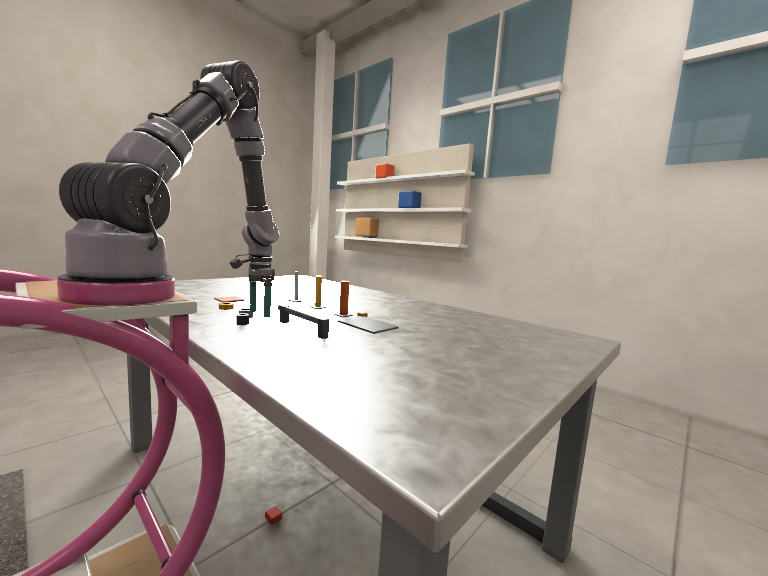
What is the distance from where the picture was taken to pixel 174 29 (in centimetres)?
374.0

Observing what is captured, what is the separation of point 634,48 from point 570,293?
1919 mm

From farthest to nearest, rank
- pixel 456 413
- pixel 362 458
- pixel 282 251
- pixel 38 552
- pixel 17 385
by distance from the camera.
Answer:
pixel 282 251
pixel 17 385
pixel 38 552
pixel 456 413
pixel 362 458

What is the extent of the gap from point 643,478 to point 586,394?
42.88 inches

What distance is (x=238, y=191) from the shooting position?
14.725 ft

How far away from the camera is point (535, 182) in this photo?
315.0 centimetres

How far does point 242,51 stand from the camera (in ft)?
14.025

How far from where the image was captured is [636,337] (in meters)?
2.706

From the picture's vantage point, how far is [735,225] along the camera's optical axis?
7.539ft

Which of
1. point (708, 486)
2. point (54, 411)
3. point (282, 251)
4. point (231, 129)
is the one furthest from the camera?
point (282, 251)

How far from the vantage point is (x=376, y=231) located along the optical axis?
13.775ft

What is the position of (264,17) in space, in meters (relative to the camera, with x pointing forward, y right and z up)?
(4.407, -1.529, 3.461)

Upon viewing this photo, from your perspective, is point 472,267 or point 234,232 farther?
point 234,232

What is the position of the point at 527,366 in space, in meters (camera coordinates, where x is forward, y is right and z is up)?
(0.873, 0.364, -0.199)

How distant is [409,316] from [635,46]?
2.919m

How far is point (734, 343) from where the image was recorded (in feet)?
7.664

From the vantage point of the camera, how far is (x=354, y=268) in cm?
490.3

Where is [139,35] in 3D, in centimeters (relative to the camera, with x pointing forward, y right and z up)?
(353.3, -250.8, 259.0)

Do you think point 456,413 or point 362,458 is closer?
point 362,458

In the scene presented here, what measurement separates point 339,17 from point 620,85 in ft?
11.320

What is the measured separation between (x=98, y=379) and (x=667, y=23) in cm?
483.1

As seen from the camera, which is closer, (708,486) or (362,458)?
(362,458)

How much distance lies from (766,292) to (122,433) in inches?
156.89
